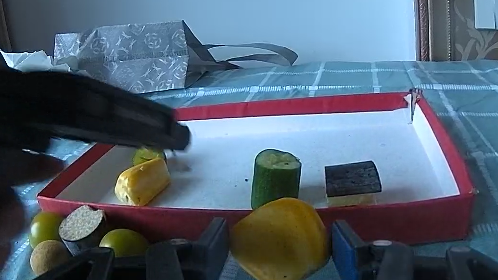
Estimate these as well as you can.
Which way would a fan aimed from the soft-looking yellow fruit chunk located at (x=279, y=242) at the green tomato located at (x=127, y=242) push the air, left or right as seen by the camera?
Left
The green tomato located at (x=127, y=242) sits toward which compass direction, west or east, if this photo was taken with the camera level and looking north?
West
